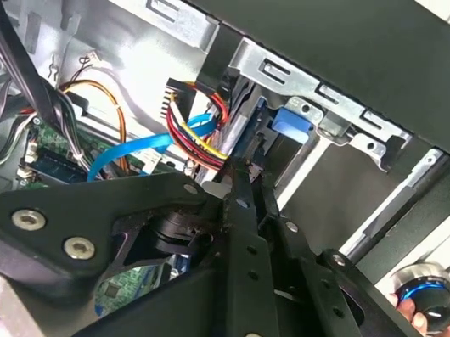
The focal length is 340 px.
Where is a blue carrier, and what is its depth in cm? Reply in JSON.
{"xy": [294, 125], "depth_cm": 14.7}
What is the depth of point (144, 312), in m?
0.07
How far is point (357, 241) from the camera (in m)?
0.17
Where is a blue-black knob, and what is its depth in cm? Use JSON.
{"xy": [424, 293], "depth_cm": 37.4}
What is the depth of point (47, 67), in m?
0.24
